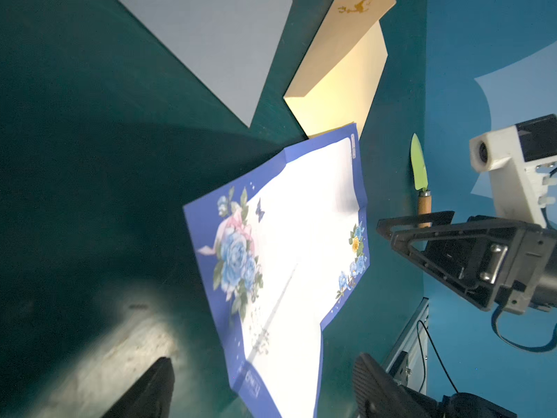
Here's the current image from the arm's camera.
camera range to the point at (128, 194) ... 108 millimetres
additional distance the point at (468, 170) beyond the point at (382, 361) ... 132 millimetres
viewer distance to the point at (370, 339) ... 331 millimetres
camera-to-point at (48, 341) distance ... 85 millimetres
the point at (40, 362) camera range ... 84 millimetres
distance from camera to the point at (334, 38) ... 207 millimetres
